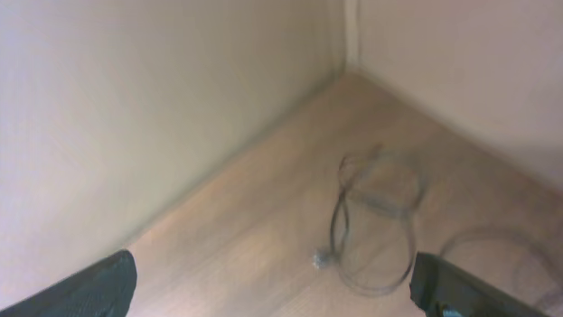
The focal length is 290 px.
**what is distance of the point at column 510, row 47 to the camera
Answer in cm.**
31.4

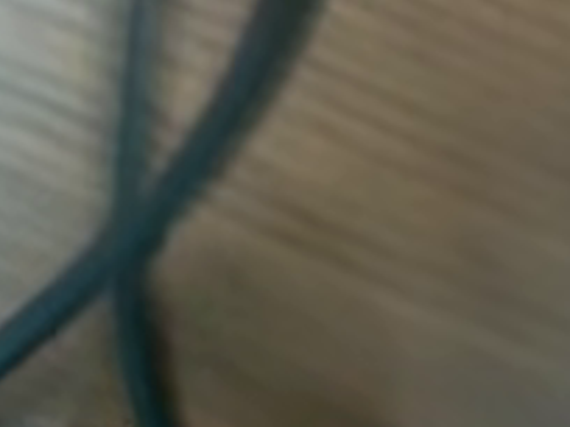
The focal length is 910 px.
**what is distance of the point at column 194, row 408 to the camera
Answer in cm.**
9.9

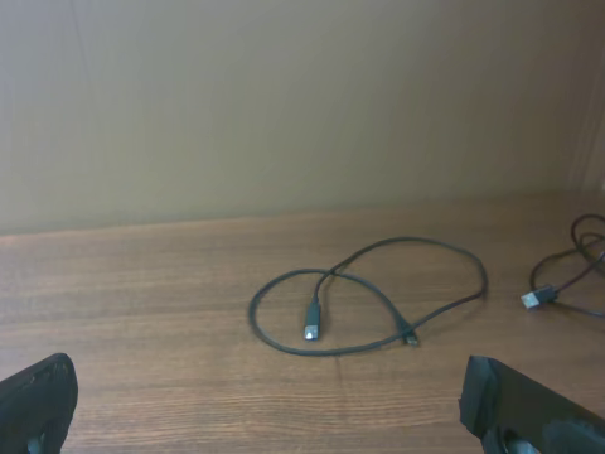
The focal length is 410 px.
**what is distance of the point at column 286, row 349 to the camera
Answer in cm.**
36.5

